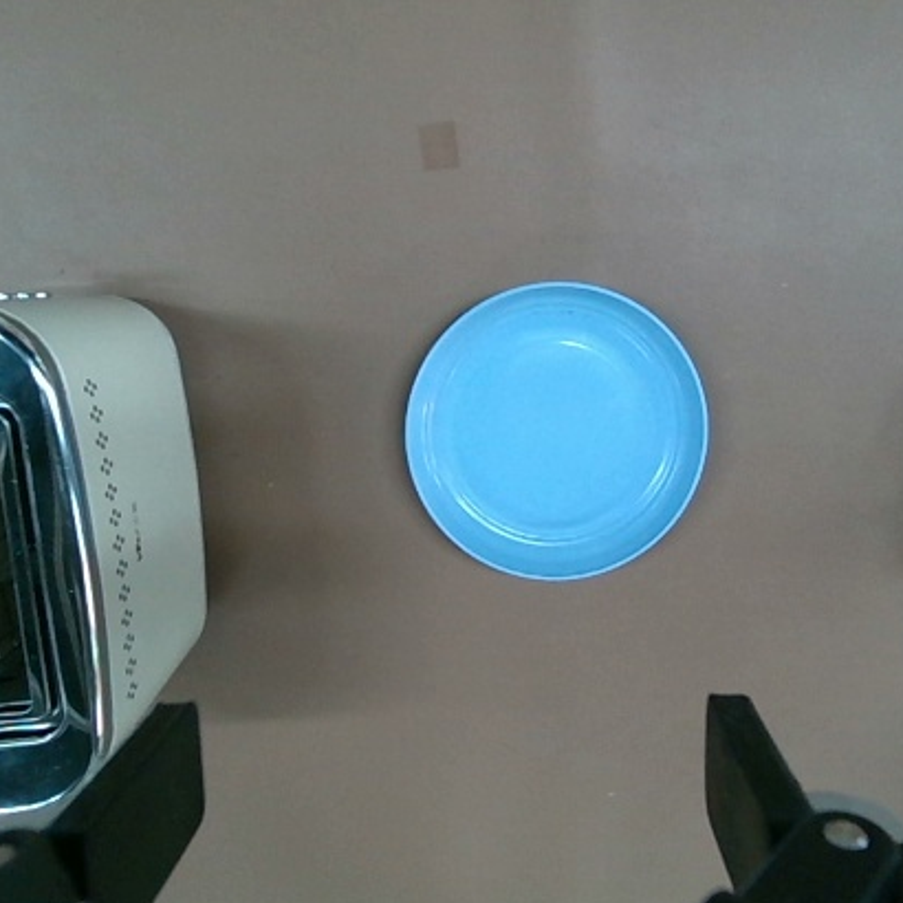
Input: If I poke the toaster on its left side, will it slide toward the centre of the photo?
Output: Yes.
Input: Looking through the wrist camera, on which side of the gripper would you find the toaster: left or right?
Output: Left.
